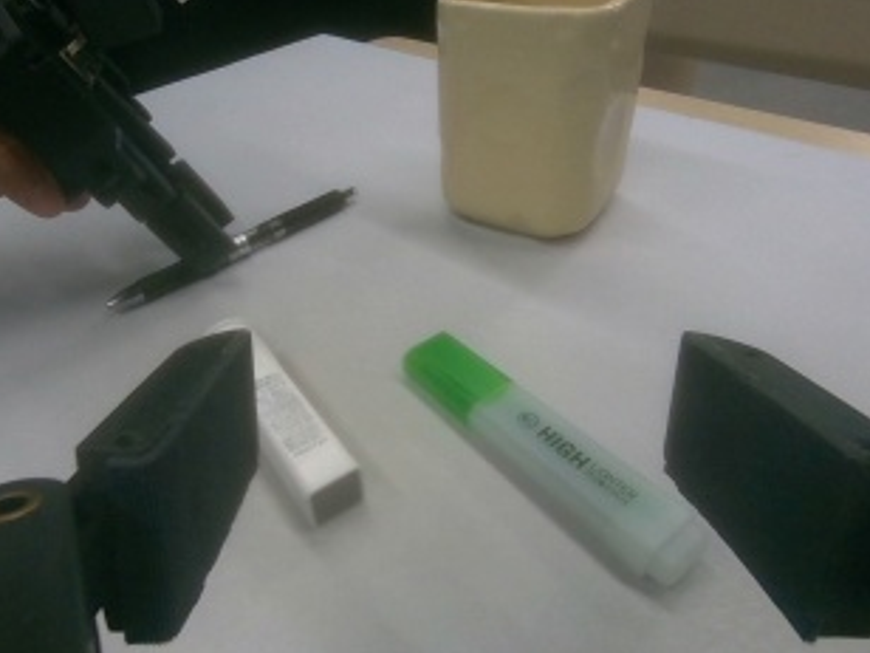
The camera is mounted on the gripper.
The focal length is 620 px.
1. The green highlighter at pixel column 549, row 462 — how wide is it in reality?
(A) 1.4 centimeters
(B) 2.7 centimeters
B
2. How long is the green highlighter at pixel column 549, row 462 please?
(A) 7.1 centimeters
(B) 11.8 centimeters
B
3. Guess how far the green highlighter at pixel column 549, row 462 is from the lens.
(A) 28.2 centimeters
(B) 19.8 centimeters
B
